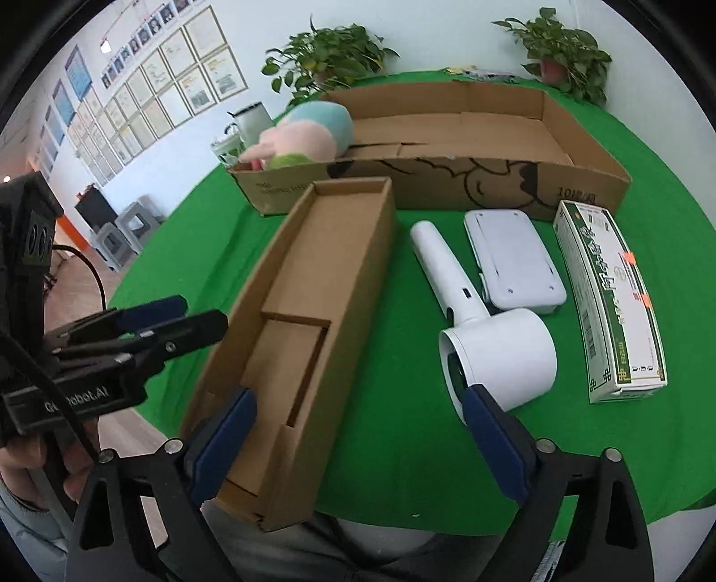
Query: How far into the scene is pixel column 295, row 168, counting from the camera? A rough figure will do. Reply in plain English.
Result: It's about 28 cm away.
Query: What distance is pixel column 475, row 257 from the camera at? A rough figure will do. Reply in plain English.
Result: Roughly 21 cm.
Query: closer one? pixel column 480, row 135 / pixel column 320, row 251
Reply in plain English.
Result: Pixel column 320, row 251 is closer.
